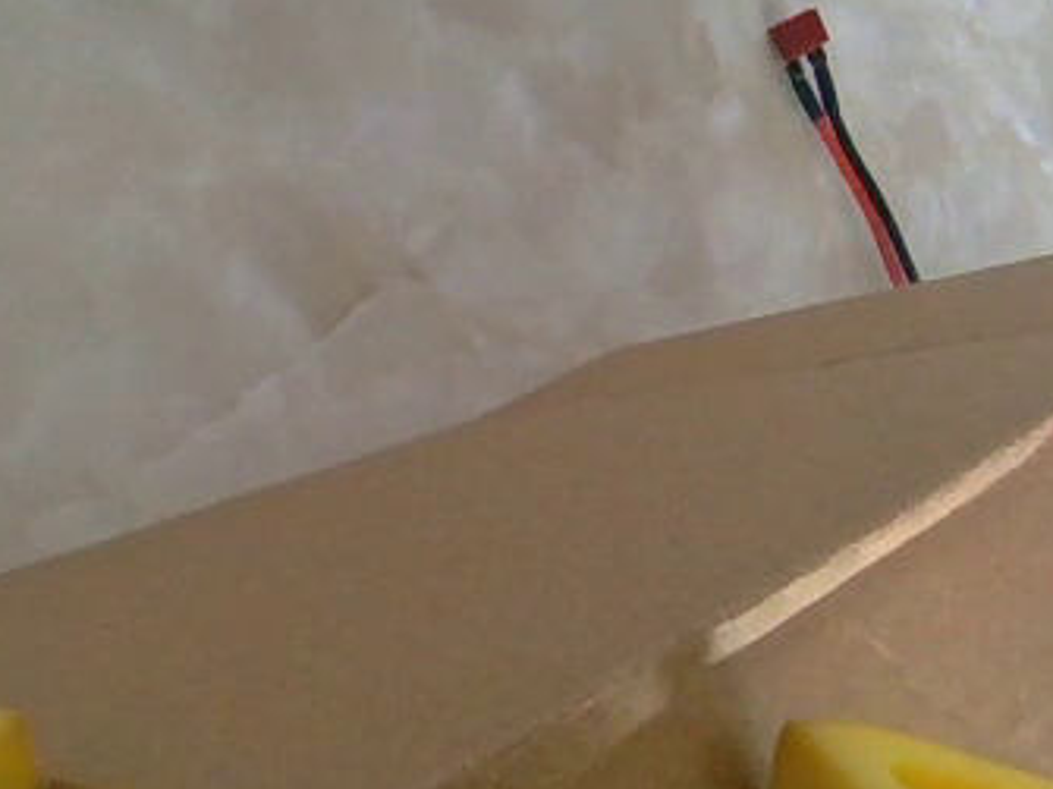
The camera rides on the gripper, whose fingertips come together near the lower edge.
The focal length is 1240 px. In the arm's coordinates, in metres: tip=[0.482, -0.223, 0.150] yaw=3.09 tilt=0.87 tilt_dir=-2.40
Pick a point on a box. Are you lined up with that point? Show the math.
Box: at (664, 601)
Going straight down, the gripper lands at: (401, 779)
Error right in the image ≈ 0.021 m
Error up in the image ≈ 0.013 m
Image right, in the arm's axes = (cos(yaw), sin(yaw)) = (cos(3.09), sin(3.09)) = (-0.999, 0.052)
Image up, in the arm's axes = (-sin(yaw), cos(yaw)) = (-0.052, -0.999)
Move = error right · image right + error up · image up = 0.021 · (-0.999, 0.052) + 0.013 · (-0.052, -0.999) = (-0.022, -0.012) m
Goal = tip + move = (0.482, -0.223) + (-0.022, -0.012) = (0.460, -0.235) m
Distance to move = √((-0.022)² + (-0.012)²) = 0.025 m
Lined up (within 0.02 m)? 0.025 ≥ 0.02, so no
